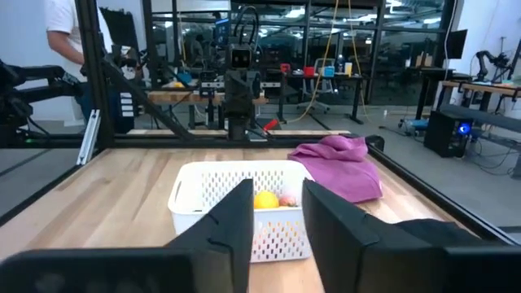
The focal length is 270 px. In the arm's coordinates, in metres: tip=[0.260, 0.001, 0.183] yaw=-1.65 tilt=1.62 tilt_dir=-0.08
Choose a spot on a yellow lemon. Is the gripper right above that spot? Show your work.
Yellow lemon: at (266, 199)
Going straight down, the gripper lands: below the image
Gap right in the image ≈ 0.004 m
Gap up in the image ≈ 0.255 m
Image right, in the arm's axes = (cos(yaw), sin(yaw)) = (cos(-1.65), sin(-1.65)) = (-0.079, -0.997)
Image up, in the arm's axes = (-sin(yaw), cos(yaw)) = (0.997, -0.079)
Move = gap right * image right + gap up * image up = 0.004 * (-0.079, -0.997) + 0.255 * (0.997, -0.079) = (0.254, -0.024) m
New position = tip + move = (0.260, 0.001) + (0.254, -0.024) = (0.514, -0.023) m
Distance to move = sqrt(0.254^2 + (-0.024)^2) = 0.255 m
Lined up (within 0.02 m)? 0.255 >= 0.02, so no
